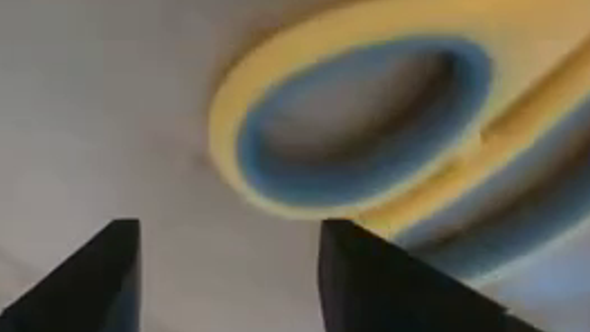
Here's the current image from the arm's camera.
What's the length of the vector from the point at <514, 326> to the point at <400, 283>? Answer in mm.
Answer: 15 millimetres
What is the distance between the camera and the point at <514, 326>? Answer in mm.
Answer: 75 millimetres
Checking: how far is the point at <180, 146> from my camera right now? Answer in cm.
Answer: 13.2 centimetres
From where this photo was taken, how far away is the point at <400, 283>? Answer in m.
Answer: 0.087 metres
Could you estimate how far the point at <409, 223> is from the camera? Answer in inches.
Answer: 6.0 inches
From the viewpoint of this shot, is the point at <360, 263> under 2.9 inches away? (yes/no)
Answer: no
